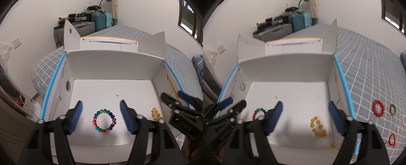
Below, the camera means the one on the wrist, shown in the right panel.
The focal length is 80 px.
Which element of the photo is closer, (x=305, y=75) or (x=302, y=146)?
(x=302, y=146)

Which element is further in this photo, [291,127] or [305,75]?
[305,75]

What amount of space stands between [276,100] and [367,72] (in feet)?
1.486

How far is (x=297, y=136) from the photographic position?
0.559 feet

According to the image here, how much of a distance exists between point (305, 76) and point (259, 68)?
0.545ft

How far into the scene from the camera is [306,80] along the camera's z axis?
275 millimetres

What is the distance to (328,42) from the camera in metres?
0.265

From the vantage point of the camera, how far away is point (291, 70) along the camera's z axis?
0.785ft

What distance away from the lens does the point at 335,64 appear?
0.590ft

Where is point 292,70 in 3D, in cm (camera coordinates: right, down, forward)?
(-4.4, -3.8, 23.9)

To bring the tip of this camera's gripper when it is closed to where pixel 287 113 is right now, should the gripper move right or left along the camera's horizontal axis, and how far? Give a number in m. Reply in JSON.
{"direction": "left", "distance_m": 0.057}

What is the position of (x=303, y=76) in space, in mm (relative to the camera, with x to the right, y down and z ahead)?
(-10, -21, 260)

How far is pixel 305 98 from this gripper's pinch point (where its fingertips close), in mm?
114

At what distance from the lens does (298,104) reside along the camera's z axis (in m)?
0.229

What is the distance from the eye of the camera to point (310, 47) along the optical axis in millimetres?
396

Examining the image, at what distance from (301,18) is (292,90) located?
101.9cm

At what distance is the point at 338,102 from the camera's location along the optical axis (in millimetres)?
160

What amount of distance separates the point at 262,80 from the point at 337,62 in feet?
0.912

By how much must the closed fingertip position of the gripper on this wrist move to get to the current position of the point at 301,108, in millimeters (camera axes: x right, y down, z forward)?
(-18, 41, 92)

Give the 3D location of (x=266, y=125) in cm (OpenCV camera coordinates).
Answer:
(-4.0, 4.4, 6.3)

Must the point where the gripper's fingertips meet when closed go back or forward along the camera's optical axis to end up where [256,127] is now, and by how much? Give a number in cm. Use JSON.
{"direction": "back", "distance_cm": 7.5}

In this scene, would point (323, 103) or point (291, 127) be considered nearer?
point (291, 127)

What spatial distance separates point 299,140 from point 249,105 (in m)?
0.212

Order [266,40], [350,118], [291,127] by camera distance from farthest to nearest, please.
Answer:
[266,40] → [291,127] → [350,118]

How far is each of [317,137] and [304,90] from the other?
6.09 inches

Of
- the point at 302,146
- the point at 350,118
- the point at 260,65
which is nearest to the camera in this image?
the point at 350,118

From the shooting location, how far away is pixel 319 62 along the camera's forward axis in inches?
8.36
